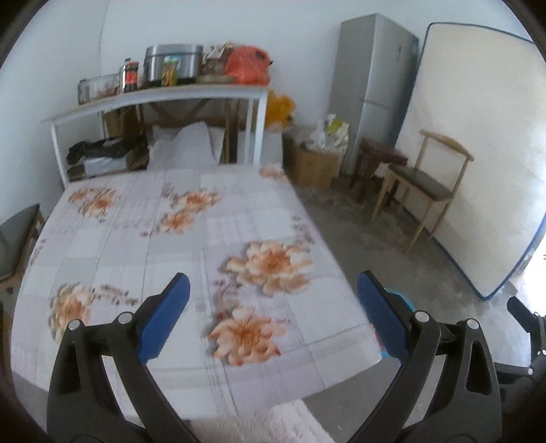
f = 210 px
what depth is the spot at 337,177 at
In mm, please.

Roughly 1820 millimeters.

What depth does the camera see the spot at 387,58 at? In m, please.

Roughly 1.17 meters.

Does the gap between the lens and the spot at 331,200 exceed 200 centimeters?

No.

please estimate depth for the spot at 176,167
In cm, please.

Roughly 121 centimeters.

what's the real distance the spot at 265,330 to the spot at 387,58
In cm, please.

Roughly 198 centimeters.

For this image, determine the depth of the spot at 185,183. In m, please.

Roughly 0.50 meters.

